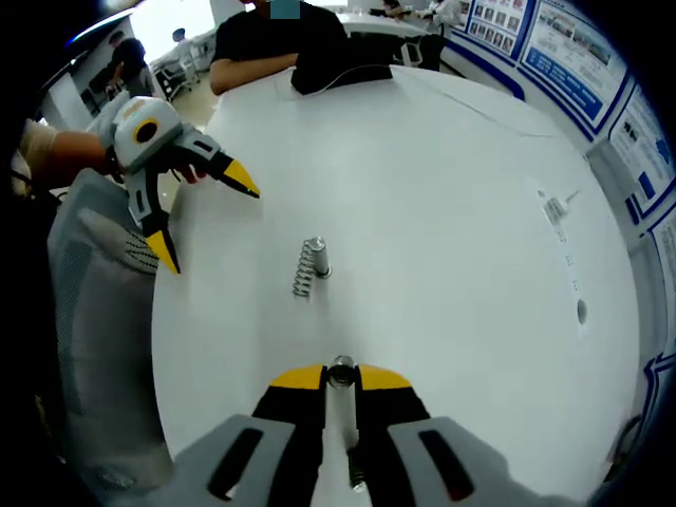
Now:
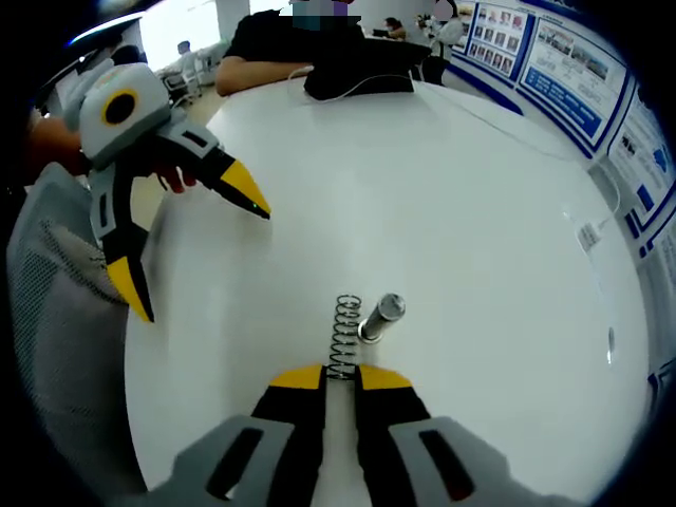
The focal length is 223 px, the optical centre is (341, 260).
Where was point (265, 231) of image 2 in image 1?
[258, 208]
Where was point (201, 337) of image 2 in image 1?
[213, 283]
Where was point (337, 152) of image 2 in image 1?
[314, 144]
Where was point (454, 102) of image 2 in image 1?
[434, 86]
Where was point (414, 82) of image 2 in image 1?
[394, 70]
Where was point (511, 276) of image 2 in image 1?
[453, 239]
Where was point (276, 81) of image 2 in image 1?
[264, 77]
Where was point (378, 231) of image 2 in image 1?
[338, 205]
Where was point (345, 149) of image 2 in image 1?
[321, 140]
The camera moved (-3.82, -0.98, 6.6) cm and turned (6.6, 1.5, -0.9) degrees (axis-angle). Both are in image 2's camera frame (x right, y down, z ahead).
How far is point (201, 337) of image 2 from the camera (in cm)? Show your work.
In image 1: (213, 283)
Lens distortion: too large to triangulate
Estimated depth ≈ 12.8 cm
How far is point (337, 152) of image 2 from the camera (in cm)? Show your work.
In image 1: (314, 144)
Lens distortion: too large to triangulate
Estimated depth ≈ 22.4 cm
